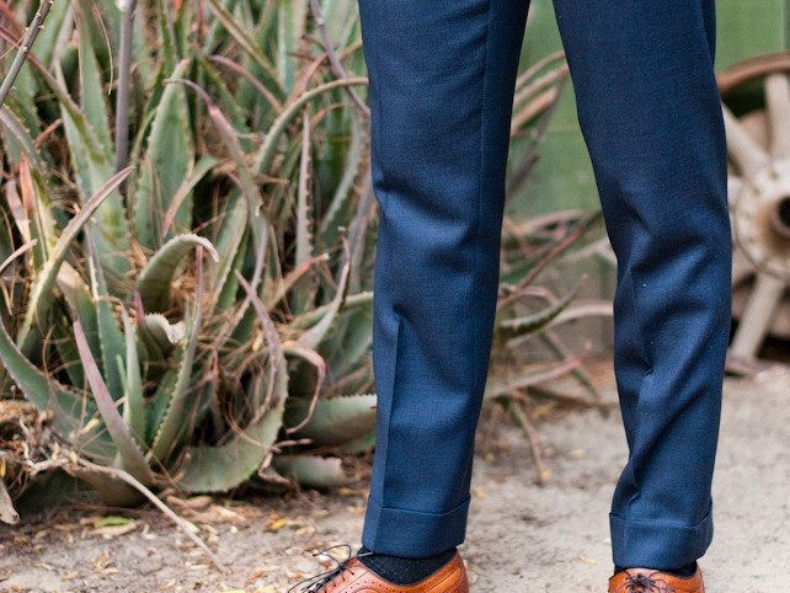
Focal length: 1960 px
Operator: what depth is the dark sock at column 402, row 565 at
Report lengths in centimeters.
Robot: about 193.7 centimeters
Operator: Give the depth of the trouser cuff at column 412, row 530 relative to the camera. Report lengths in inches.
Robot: about 75.8 inches
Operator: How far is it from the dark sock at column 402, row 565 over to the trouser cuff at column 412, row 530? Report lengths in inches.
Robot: about 1.5 inches
